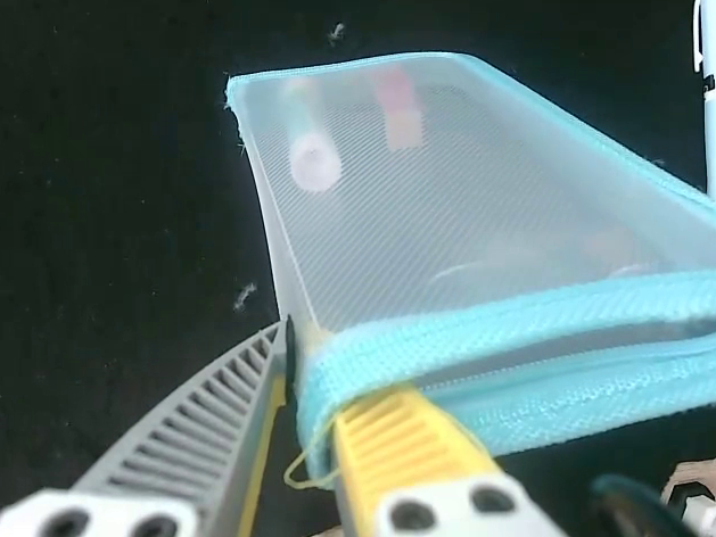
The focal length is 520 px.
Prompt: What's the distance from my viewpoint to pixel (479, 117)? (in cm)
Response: 24

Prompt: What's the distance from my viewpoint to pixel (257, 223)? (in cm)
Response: 28

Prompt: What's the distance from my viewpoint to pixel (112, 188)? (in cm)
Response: 28

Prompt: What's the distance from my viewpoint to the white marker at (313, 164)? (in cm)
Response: 23

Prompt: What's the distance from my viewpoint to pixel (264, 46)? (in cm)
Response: 28

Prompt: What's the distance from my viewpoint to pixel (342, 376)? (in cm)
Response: 10

